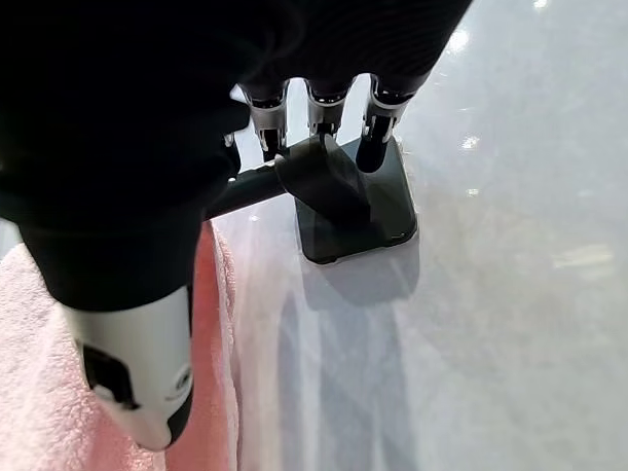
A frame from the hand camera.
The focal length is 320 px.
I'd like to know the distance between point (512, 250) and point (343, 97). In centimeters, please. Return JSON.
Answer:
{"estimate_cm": 12.0}
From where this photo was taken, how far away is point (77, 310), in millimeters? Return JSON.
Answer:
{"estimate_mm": 61}
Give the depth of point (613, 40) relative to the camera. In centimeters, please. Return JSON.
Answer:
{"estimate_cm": 19.1}
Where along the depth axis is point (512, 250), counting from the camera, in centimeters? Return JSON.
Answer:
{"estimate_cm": 18.1}
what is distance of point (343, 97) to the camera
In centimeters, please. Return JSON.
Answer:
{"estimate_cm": 15.3}
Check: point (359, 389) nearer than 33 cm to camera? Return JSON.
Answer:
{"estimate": true}
